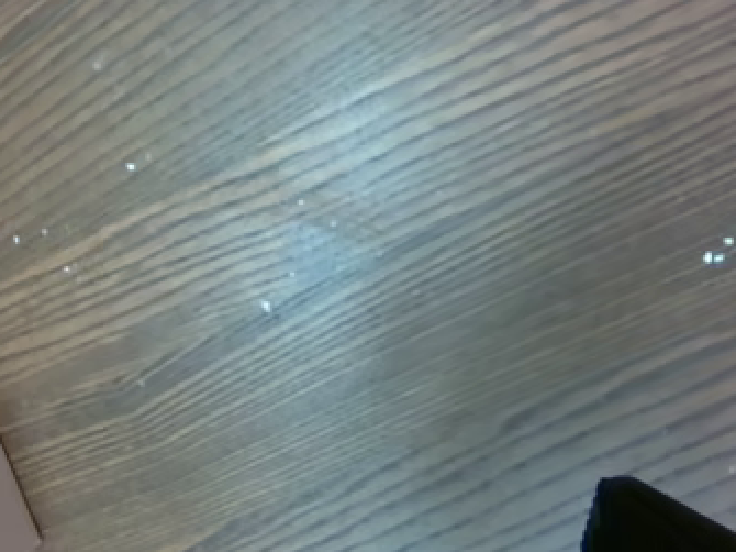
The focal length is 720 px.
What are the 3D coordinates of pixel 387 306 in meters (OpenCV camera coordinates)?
(0.008, 0.014, 0.344)

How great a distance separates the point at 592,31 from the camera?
329mm

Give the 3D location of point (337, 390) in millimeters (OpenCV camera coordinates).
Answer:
(-16, 55, 349)

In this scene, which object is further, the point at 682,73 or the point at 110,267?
the point at 110,267

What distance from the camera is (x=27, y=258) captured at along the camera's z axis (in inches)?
13.96

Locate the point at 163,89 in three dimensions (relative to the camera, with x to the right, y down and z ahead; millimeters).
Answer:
(-102, -93, 343)

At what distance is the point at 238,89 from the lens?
34.0 centimetres

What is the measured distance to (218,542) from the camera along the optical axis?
1.179ft

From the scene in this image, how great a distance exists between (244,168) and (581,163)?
15.2 centimetres

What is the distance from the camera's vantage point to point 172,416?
35.6 cm

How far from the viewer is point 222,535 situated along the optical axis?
35.9cm

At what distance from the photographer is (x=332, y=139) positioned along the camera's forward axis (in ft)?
1.114

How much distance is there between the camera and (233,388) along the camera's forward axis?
35.2 centimetres

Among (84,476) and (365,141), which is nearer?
(365,141)

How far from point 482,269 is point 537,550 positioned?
13.2 centimetres

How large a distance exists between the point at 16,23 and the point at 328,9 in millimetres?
165

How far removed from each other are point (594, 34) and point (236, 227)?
0.597 ft

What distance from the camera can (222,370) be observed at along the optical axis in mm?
352

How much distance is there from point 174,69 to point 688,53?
23.0cm

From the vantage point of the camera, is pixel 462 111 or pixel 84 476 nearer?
pixel 462 111

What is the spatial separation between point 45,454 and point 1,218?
0.129 meters
